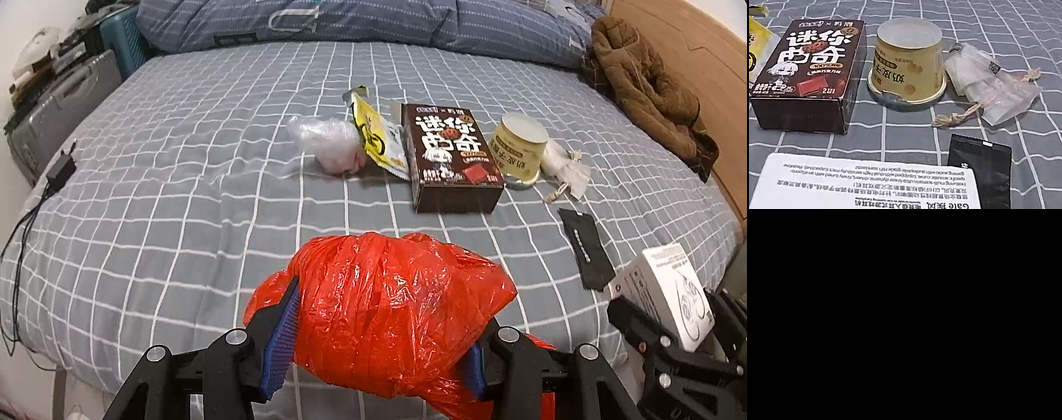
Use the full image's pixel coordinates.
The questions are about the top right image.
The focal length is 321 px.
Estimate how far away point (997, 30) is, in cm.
46.5
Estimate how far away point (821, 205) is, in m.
0.089
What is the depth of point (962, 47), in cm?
33.4
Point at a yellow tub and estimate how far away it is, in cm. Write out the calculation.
Position in the image: (908, 64)
Edge pixels: (874, 54), (943, 66)
Size in pixels = sqrt((943 - 874)^2 + (66 - 54)^2) = 70 px
True size ≈ 6.9 cm
Depth = focal length * true size / size in pixels = 321 * 6.9 / 70 = 31.6 cm
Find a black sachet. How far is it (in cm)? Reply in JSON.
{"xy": [981, 168], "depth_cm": 26.3}
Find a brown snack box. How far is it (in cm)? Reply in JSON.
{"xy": [810, 74], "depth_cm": 29.3}
